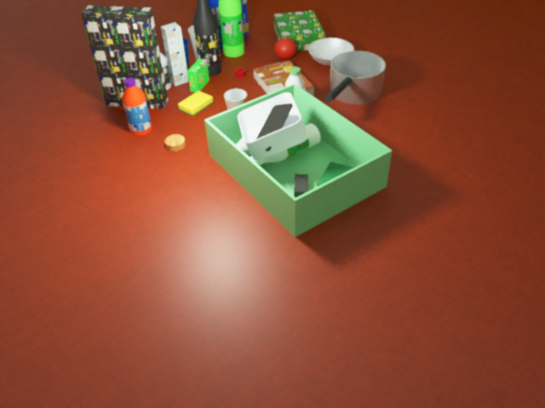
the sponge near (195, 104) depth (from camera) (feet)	5.6
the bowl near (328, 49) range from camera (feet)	6.5
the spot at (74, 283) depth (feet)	4.1
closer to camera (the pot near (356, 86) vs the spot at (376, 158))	spot at (376, 158)
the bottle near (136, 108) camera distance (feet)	5.2
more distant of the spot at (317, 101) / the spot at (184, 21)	spot at (184, 21)
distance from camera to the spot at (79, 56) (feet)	6.6
